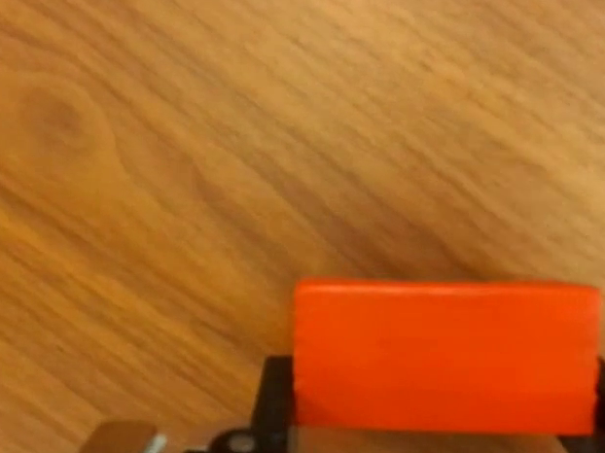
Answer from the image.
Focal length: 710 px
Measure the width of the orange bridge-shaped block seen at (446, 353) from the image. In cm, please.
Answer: Maybe 3.1 cm.
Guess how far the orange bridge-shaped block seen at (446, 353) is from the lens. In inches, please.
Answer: About 5.8 in.
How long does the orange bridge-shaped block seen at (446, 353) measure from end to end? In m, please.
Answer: I'd guess 0.062 m.
